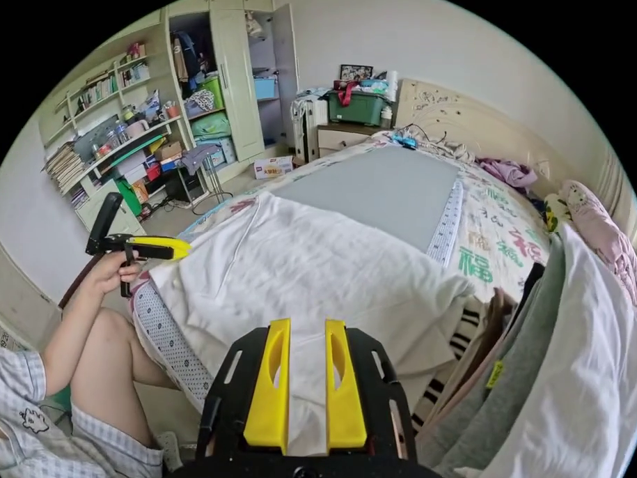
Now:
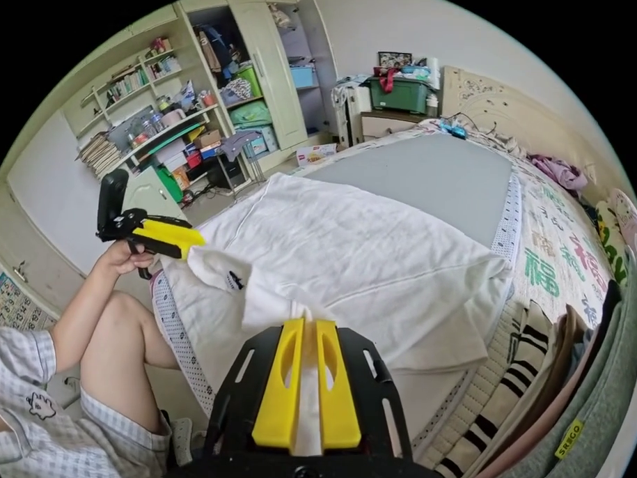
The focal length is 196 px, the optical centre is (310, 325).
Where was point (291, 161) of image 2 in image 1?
[248, 172]
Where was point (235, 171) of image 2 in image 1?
[194, 184]
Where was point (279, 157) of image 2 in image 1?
[236, 169]
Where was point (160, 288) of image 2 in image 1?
[142, 302]
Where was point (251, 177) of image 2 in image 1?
[209, 189]
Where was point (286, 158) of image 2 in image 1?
[243, 169]
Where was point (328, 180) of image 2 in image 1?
[290, 199]
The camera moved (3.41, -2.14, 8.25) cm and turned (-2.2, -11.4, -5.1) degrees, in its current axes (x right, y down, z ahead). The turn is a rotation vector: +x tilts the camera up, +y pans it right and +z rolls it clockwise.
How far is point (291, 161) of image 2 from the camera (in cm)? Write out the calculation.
Match in image 1: (248, 172)
Lens distortion: too large to triangulate
Depth ≈ 238.0 cm
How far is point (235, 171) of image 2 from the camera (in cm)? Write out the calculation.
Match in image 1: (194, 184)
Lens distortion: too large to triangulate
Depth ≈ 204.4 cm
